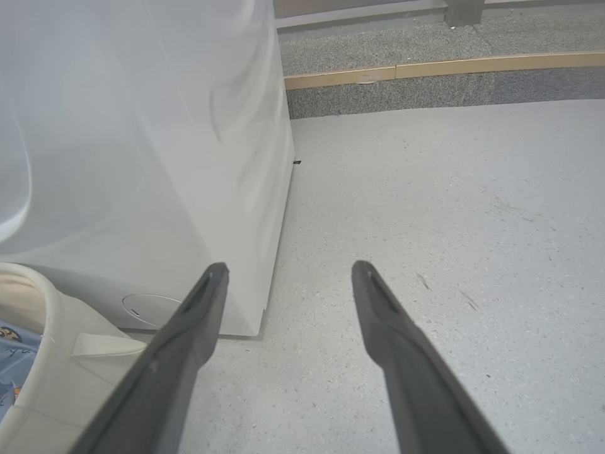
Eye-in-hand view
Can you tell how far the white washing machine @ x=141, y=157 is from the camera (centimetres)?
20.0cm
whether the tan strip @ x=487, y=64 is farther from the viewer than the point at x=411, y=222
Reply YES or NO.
YES
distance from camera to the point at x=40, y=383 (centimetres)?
23.2cm
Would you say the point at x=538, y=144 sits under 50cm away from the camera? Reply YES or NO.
NO
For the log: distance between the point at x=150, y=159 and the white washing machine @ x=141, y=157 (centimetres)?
0.6cm
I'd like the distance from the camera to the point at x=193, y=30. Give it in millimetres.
242mm
